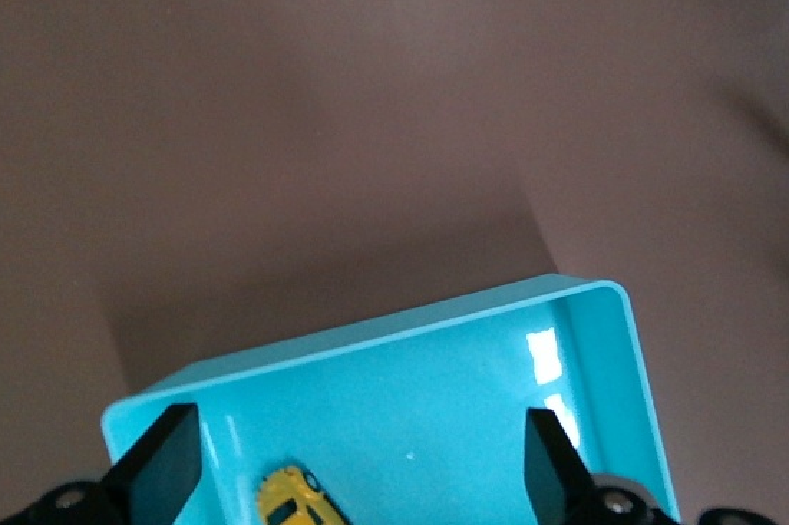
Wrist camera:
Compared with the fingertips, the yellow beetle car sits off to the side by 5.6 cm to the left.
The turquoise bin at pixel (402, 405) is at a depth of 42.6 cm.
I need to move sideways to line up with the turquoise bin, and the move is 1.2 cm to the right.
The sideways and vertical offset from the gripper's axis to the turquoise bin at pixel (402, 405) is 1.2 cm to the right and 11.4 cm down.
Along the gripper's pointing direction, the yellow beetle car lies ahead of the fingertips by 20.8 cm.
